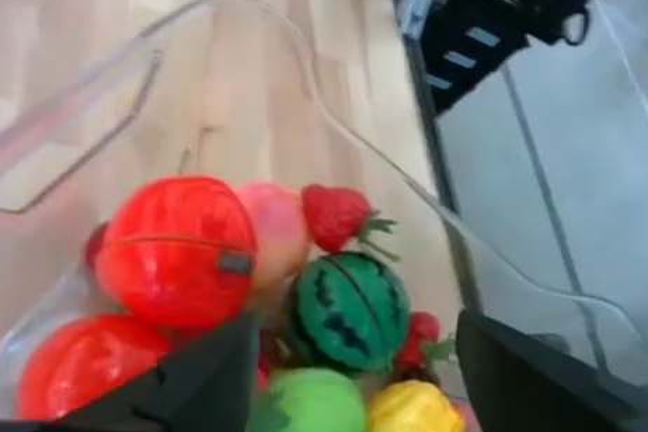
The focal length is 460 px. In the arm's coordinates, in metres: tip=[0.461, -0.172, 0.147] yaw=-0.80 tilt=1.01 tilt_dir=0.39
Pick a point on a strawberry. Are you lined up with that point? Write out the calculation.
Strawberry: at (344, 219)
Spot straight below the gripper: (196, 421)
Offset right in the picture: about 0.036 m
Offset up in the picture: about 0.080 m
Picture right, in the arm's axes = (cos(yaw), sin(yaw)) = (cos(-0.80), sin(-0.80)) = (0.697, -0.717)
Picture up, in the arm's axes = (-sin(yaw), cos(yaw)) = (0.717, 0.697)
Move = offset right * picture right + offset up * picture up = 0.036 * (0.697, -0.717) + 0.080 * (0.717, 0.697) = (0.082, 0.030) m
Target = tip + move = (0.461, -0.172) + (0.082, 0.030) = (0.543, -0.142) m
Length of the move = sqrt(0.082^2 + 0.030^2) = 0.087 m
Lined up (within 0.02 m)? 0.087 >= 0.02, so no
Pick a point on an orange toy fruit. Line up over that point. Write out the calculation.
Orange toy fruit: at (176, 258)
Spot straight below the gripper: (196, 421)
Offset right in the picture: about -0.034 m
Offset up in the picture: about 0.038 m
Picture right, in the arm's axes = (cos(yaw), sin(yaw)) = (cos(-0.80), sin(-0.80)) = (0.697, -0.717)
Picture up, in the arm's axes = (-sin(yaw), cos(yaw)) = (0.717, 0.697)
Move = offset right * picture right + offset up * picture up = -0.034 * (0.697, -0.717) + 0.038 * (0.717, 0.697) = (0.004, 0.051) m
Target = tip + move = (0.461, -0.172) + (0.004, 0.051) = (0.465, -0.121) m
Length of the move = sqrt(0.004^2 + 0.051^2) = 0.051 m
Lined up before the move (within 0.02 m)? 0.051 >= 0.02, so no
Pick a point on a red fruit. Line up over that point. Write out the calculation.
Red fruit: at (110, 345)
Spot straight below the gripper: (196, 421)
Offset right in the picture: about -0.046 m
Offset up in the picture: about 0.013 m
Picture right, in the arm's axes = (cos(yaw), sin(yaw)) = (cos(-0.80), sin(-0.80)) = (0.697, -0.717)
Picture up, in the arm's axes = (-sin(yaw), cos(yaw)) = (0.717, 0.697)
Move = offset right * picture right + offset up * picture up = -0.046 * (0.697, -0.717) + 0.013 * (0.717, 0.697) = (-0.023, 0.042) m
Target = tip + move = (0.461, -0.172) + (-0.023, 0.042) = (0.438, -0.130) m
Length of the move = sqrt((-0.023)^2 + 0.042^2) = 0.048 m
Lined up before the move (within 0.02 m)? 0.048 >= 0.02, so no
